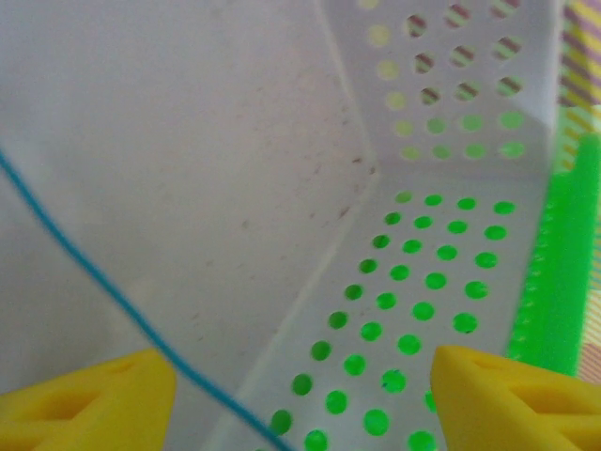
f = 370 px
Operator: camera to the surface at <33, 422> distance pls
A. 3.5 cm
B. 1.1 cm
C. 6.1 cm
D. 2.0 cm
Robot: C. 6.1 cm
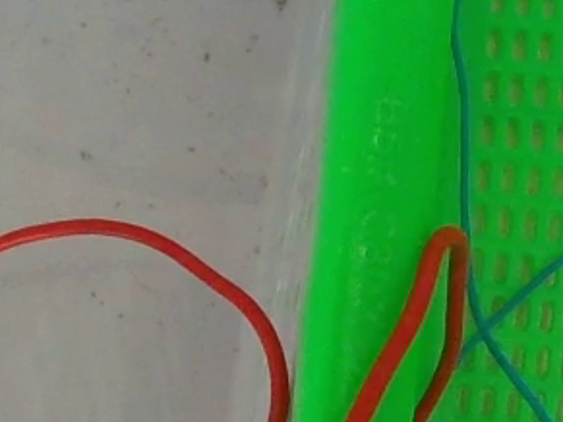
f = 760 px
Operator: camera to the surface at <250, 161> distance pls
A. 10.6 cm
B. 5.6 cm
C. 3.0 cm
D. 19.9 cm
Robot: D. 19.9 cm
